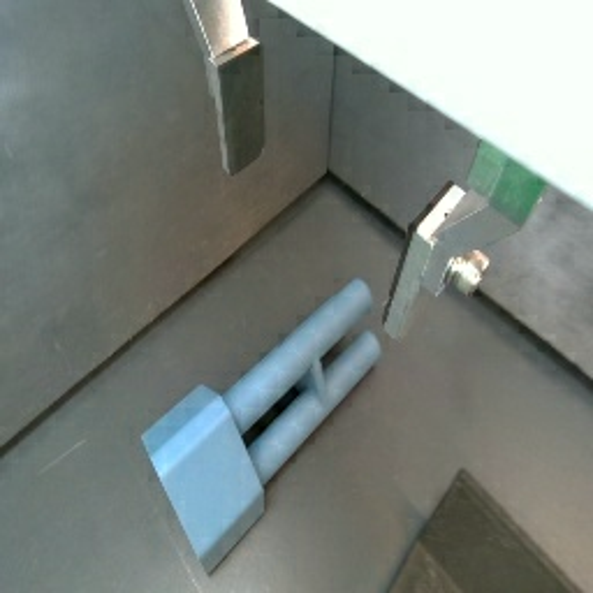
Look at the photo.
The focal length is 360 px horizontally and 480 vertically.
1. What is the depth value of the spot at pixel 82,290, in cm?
25.1 centimetres
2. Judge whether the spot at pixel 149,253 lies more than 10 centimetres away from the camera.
yes
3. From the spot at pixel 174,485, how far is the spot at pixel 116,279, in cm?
13.8 centimetres
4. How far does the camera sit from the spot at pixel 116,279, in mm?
262 millimetres
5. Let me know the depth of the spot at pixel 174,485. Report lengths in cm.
17.2 centimetres
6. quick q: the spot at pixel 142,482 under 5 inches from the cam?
no
